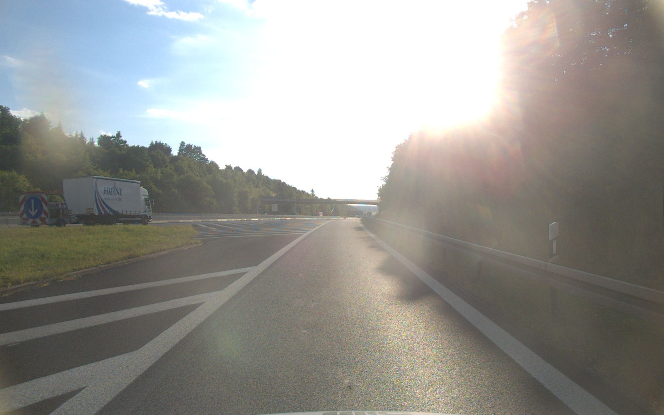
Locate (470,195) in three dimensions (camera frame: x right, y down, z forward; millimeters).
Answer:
(7429, -450, 31145)

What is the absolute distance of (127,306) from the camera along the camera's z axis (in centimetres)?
835

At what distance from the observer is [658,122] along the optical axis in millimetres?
12586

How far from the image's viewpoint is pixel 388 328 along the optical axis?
6.91 m

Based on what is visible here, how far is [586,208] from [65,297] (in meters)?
13.7

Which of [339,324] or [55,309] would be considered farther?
[55,309]

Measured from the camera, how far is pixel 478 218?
25797mm

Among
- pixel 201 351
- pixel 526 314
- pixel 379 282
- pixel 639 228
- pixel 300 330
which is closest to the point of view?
pixel 201 351

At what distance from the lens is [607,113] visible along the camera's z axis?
15.4 m

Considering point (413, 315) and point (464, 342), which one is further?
point (413, 315)

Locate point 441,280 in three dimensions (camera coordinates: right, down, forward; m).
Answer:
(2.20, 1.55, 11.79)

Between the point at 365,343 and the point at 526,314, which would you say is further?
the point at 526,314

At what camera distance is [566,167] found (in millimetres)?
18717

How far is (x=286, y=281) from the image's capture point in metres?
11.4

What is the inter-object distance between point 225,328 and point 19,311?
3.20 metres

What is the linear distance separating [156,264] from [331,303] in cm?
721

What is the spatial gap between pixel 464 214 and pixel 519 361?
23281mm

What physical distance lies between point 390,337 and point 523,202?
1774 cm

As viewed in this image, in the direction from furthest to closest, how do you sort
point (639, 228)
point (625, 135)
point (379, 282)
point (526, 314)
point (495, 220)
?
point (495, 220)
point (625, 135)
point (639, 228)
point (379, 282)
point (526, 314)

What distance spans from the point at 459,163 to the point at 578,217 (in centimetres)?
2248

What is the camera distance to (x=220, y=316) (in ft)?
25.2

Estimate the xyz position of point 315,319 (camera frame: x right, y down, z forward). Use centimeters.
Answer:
(-30, 150, 765)

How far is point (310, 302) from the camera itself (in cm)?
890
